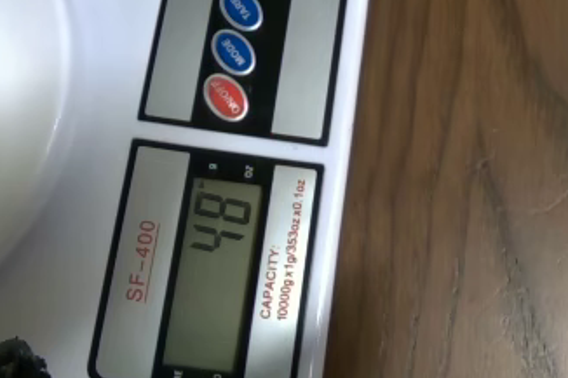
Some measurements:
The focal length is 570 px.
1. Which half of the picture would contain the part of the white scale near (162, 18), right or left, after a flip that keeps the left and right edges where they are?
left
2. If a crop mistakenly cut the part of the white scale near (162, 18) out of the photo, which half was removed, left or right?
left
